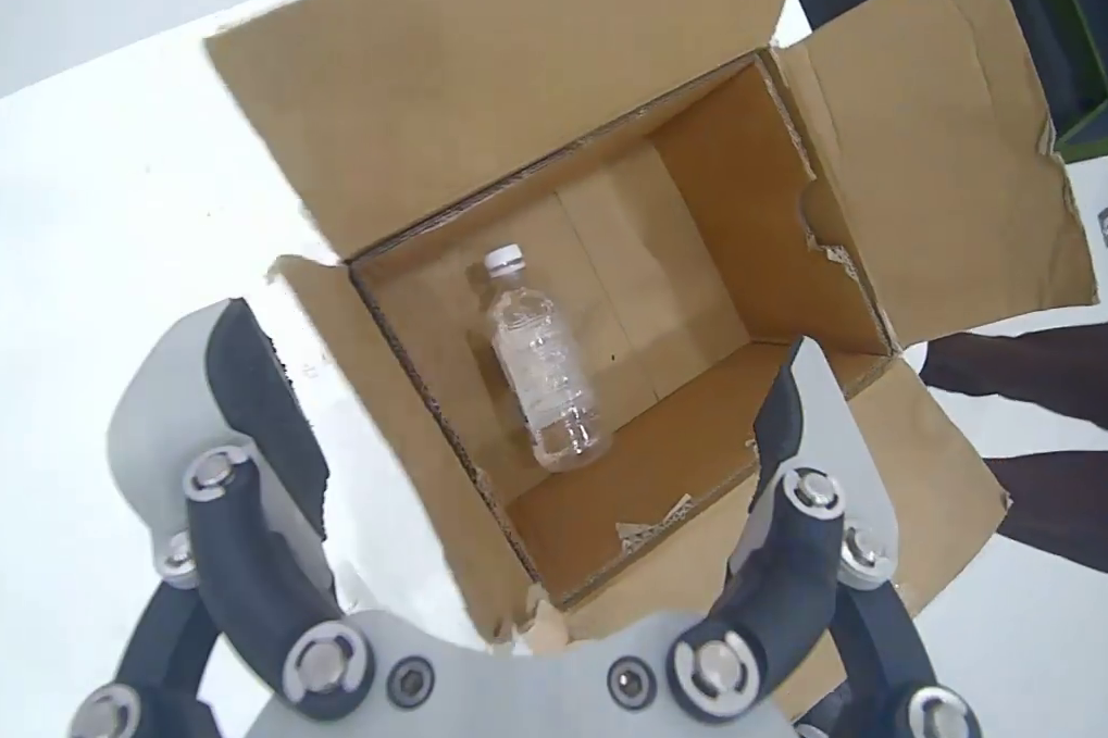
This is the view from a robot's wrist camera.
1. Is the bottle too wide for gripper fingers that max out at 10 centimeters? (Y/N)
N
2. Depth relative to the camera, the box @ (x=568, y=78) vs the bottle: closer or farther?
closer
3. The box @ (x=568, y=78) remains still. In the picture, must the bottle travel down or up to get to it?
up
